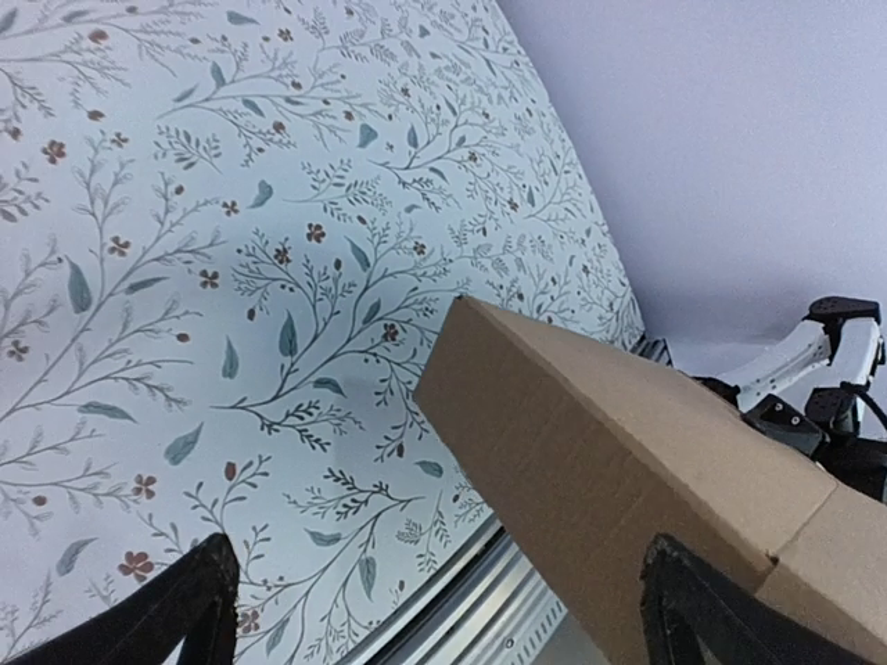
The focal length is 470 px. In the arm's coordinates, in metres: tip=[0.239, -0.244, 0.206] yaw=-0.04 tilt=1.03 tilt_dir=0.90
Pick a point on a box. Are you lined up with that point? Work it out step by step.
Box: pixel (596, 449)
Spot straight below the gripper: (187, 499)
Error right in the image ≈ 0.073 m
Error up in the image ≈ 0.029 m
Image right, in the arm's axes = (cos(yaw), sin(yaw)) = (cos(-0.04), sin(-0.04)) = (0.999, -0.040)
Image up, in the arm's axes = (-sin(yaw), cos(yaw)) = (0.040, 0.999)
Move = error right × image right + error up × image up = 0.073 × (0.999, -0.040) + 0.029 × (0.040, 0.999) = (0.074, 0.026) m
Target = tip + move = (0.239, -0.244) + (0.074, 0.026) = (0.313, -0.218) m
Distance to move = √(0.074² + 0.026²) = 0.078 m
Lined up (within 0.02 m)? 0.078 ≥ 0.02, so no
